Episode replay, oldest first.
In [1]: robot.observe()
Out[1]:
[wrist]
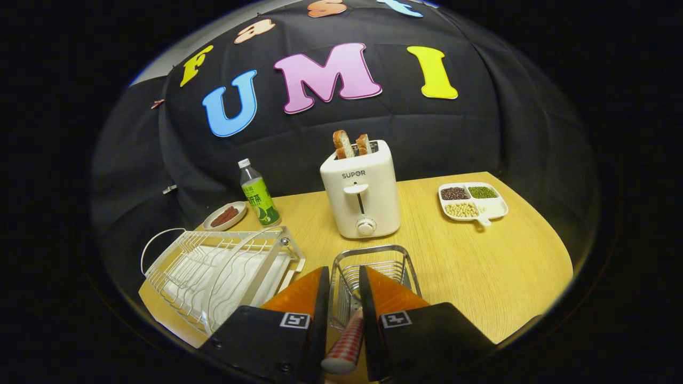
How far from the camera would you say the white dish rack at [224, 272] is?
27.8 centimeters
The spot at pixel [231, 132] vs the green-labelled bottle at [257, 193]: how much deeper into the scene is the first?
18.0 centimeters
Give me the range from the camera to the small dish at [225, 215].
54.6 centimeters
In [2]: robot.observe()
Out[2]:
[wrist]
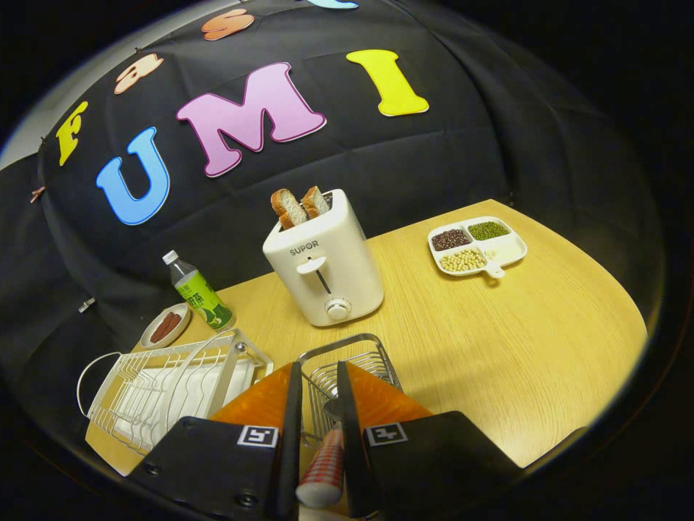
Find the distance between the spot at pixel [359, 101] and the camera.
48.7 centimeters
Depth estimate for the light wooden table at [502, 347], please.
20.0 centimeters
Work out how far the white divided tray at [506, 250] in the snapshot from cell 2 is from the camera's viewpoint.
31.2 centimeters
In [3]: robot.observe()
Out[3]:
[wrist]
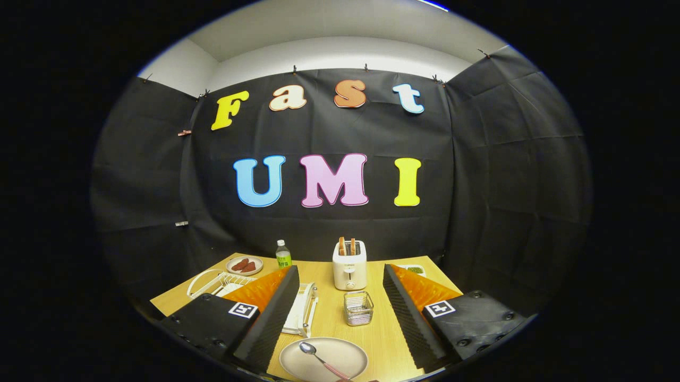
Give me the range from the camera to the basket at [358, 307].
44.1 centimeters
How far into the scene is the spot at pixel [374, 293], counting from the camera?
55.1 centimeters
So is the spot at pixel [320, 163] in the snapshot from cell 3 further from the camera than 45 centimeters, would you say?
yep
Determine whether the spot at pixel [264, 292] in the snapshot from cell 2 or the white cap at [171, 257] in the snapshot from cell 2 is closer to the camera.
the white cap at [171, 257] in the snapshot from cell 2
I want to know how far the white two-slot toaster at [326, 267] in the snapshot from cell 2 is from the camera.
27.2 centimeters
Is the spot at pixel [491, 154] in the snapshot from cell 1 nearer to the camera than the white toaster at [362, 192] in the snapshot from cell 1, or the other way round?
the white toaster at [362, 192] in the snapshot from cell 1
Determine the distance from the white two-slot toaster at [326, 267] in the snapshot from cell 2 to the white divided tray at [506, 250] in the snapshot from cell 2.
28.0 centimeters
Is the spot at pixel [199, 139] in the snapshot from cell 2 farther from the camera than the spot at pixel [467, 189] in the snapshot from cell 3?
nope
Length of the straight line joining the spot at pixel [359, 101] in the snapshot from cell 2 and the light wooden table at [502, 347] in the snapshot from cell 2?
66.1 centimeters
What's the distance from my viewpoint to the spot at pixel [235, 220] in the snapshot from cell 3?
89.3 centimeters
